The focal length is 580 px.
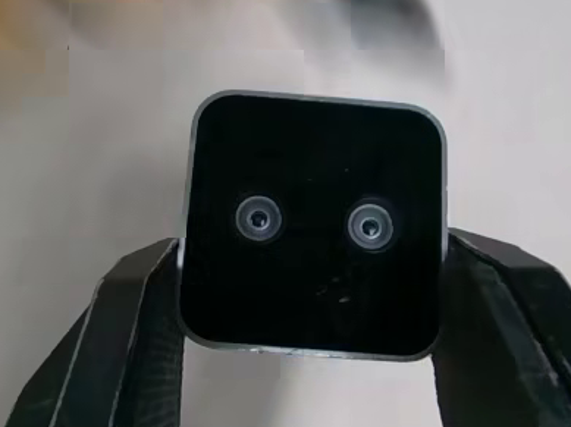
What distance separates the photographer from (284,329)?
0.295ft

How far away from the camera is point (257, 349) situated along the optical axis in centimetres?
9.0

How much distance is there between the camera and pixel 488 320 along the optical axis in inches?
2.82

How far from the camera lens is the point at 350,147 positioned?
95mm

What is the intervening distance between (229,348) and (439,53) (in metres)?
0.185

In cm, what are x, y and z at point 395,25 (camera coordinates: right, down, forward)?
(4.4, -7.6, 23.5)

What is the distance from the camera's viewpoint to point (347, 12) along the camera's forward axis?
0.742 feet

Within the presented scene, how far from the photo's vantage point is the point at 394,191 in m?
0.094

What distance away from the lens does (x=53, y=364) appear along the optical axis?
0.219ft

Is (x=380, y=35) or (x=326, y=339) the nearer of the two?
(x=326, y=339)

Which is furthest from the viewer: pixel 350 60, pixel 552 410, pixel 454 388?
pixel 350 60

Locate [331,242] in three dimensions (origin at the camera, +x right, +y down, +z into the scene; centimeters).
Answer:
(0.7, 0.5, 9.3)

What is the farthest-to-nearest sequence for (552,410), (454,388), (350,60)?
(350,60), (454,388), (552,410)

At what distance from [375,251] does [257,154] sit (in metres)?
0.024

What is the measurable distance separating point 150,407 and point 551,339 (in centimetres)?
4.7

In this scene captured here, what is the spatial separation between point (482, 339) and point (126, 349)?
1.71 inches

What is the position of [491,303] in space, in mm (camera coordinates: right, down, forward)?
(25, 11, 73)

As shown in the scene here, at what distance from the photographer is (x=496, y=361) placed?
0.226ft

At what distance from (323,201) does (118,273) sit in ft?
0.112

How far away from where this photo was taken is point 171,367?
0.278 feet

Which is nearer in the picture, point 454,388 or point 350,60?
point 454,388

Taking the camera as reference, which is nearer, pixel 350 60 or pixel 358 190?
pixel 358 190

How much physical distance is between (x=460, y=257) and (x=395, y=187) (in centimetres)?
1.5
